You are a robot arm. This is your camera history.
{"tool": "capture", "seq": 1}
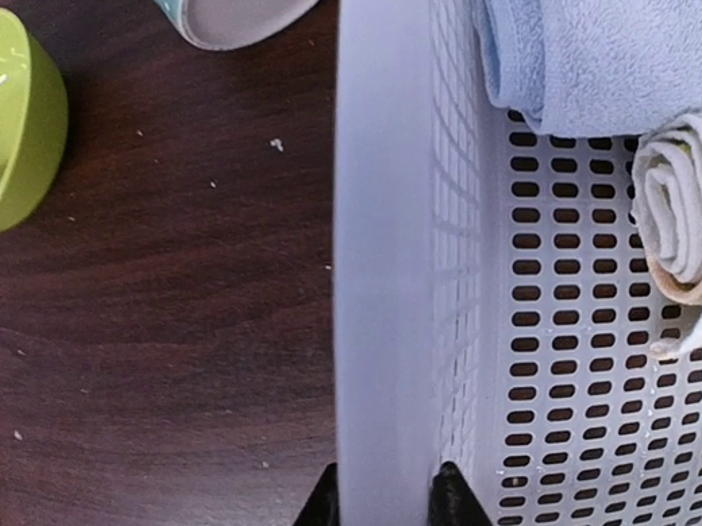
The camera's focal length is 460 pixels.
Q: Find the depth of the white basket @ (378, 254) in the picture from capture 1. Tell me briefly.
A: Roughly 67 millimeters.
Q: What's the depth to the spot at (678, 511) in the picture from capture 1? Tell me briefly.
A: It's roughly 147 millimeters from the lens.
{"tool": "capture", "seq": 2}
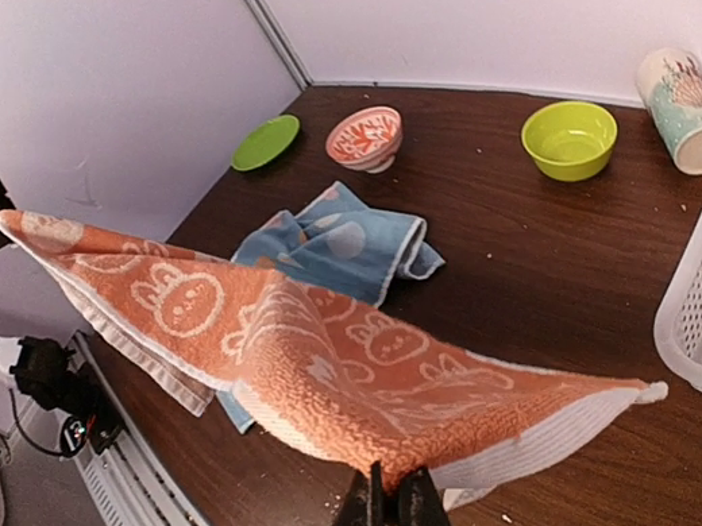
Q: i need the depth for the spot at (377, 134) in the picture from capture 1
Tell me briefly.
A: Its depth is about 67 millimeters.
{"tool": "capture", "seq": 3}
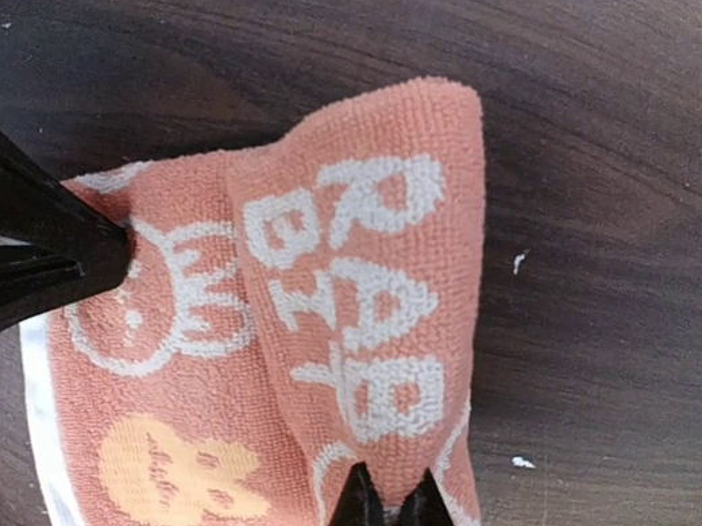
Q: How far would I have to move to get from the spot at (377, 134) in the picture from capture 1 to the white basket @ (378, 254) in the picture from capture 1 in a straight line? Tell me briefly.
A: Estimated: 18 millimeters.
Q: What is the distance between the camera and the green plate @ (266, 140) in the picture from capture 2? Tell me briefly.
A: Its depth is about 848 millimeters.
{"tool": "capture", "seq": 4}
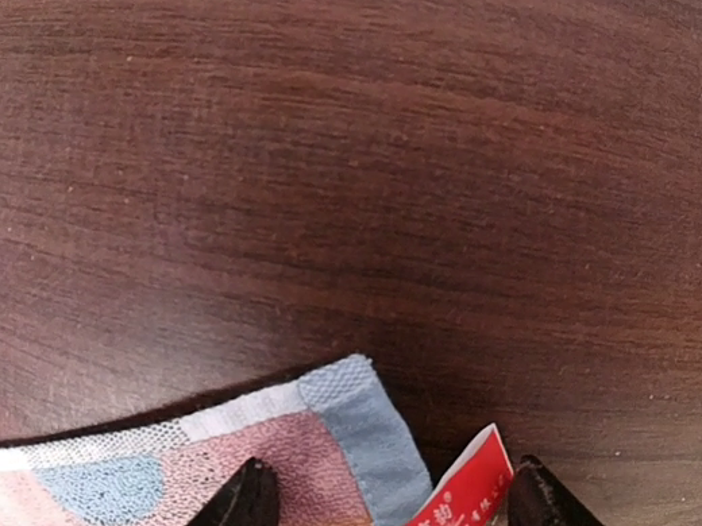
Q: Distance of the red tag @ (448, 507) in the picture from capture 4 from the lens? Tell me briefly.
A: About 91 millimeters.
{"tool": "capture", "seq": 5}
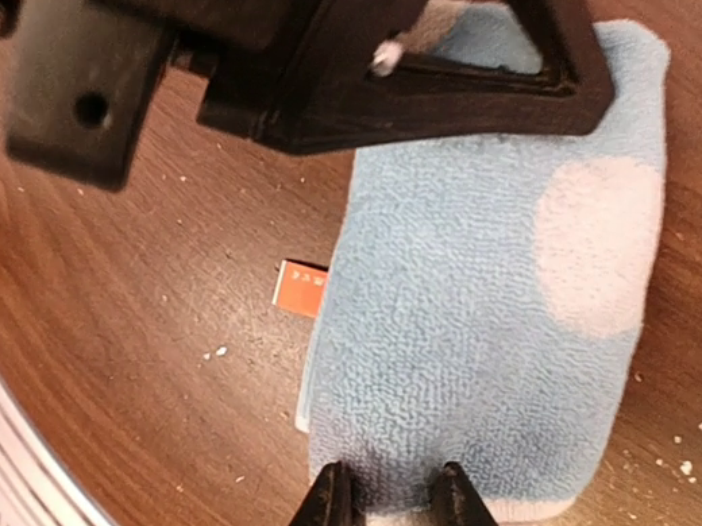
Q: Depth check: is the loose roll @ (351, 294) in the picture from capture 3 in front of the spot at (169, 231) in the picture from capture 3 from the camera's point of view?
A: Yep.
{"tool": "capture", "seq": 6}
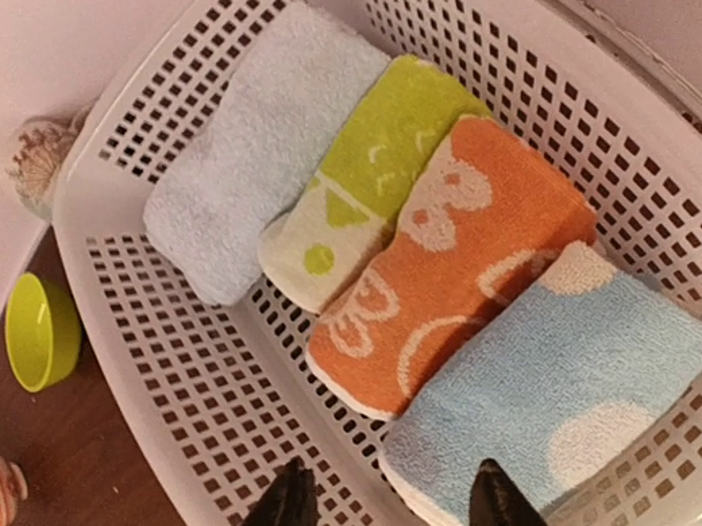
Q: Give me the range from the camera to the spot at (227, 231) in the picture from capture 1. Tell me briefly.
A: About 184 millimeters from the camera.
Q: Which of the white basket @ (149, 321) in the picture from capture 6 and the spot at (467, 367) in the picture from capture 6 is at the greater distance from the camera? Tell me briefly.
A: The white basket @ (149, 321) in the picture from capture 6 is further.
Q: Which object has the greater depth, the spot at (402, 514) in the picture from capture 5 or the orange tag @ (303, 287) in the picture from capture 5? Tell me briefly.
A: It would be the orange tag @ (303, 287) in the picture from capture 5.
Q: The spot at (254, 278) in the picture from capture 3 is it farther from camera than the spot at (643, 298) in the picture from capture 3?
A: Nope.
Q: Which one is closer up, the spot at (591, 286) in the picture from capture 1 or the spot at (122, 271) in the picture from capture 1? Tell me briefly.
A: The spot at (591, 286) in the picture from capture 1 is in front.
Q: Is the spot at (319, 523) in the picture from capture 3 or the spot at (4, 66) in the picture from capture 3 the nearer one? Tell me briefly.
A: The spot at (319, 523) in the picture from capture 3 is in front.
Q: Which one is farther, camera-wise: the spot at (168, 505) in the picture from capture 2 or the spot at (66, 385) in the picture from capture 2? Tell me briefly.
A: The more distant is the spot at (66, 385) in the picture from capture 2.
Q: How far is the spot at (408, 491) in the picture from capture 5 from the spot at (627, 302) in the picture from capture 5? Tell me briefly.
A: The distance is about 66 millimeters.
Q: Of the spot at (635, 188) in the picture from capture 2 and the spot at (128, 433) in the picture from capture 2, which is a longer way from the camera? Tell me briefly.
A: Farther: the spot at (128, 433) in the picture from capture 2
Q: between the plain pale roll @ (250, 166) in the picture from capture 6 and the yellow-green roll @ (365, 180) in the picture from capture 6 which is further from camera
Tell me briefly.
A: the plain pale roll
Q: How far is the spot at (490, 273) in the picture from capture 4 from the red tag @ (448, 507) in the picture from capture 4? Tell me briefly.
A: Best guess: 53 millimeters.
